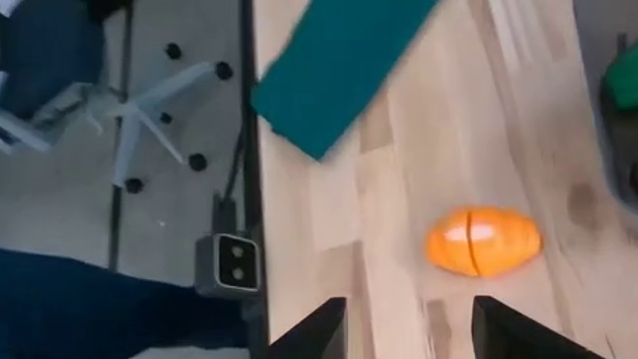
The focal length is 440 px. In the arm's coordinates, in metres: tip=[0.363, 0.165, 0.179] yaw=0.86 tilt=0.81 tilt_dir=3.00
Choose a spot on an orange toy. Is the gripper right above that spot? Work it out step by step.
Orange toy: at (483, 239)
Where the gripper would land: (542, 350)
Offset right in the image ≈ -0.021 m
Offset up in the image ≈ 0.063 m
Image right, in the arm's axes = (cos(yaw), sin(yaw)) = (cos(0.86), sin(0.86)) = (0.652, 0.758)
Image up, in the arm's axes = (-sin(yaw), cos(yaw)) = (-0.758, 0.652)
Move = offset right × image right + offset up × image up = -0.021 × (0.652, 0.758) + 0.063 × (-0.758, 0.652) = (-0.061, 0.025) m
Goal = tip + move = (0.363, 0.165) + (-0.061, 0.025) = (0.302, 0.190) m
Length of the move = √((-0.061)² + 0.025²) = 0.066 m
Lined up (within 0.02 m)? 0.066 ≥ 0.02, so no
